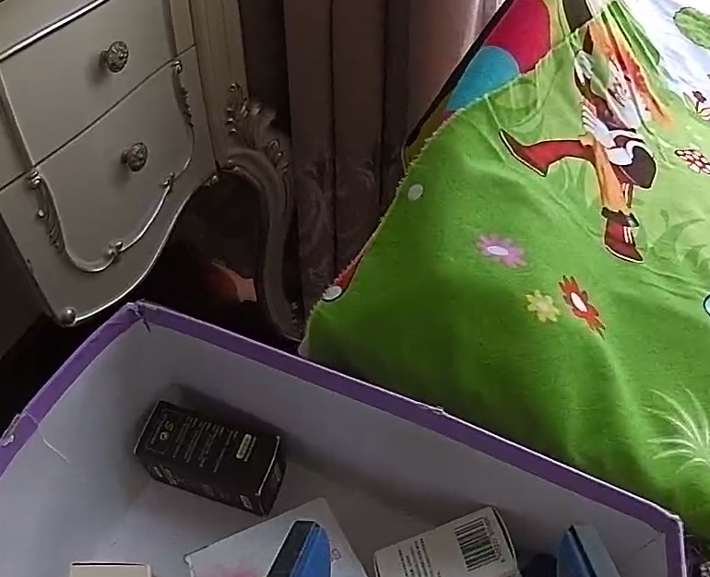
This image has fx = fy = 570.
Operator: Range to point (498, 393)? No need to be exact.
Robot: It's 248 millimetres away.
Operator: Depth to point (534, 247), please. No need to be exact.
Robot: I'd estimate 280 millimetres.
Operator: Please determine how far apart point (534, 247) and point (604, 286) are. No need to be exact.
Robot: Around 55 millimetres, point to point.
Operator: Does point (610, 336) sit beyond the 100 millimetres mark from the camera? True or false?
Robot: true
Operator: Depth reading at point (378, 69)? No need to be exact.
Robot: 657 millimetres from the camera.
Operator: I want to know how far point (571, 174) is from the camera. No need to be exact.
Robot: The camera is 348 millimetres from point (571, 174).
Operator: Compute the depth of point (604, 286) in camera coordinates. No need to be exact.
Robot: It's about 298 millimetres away.
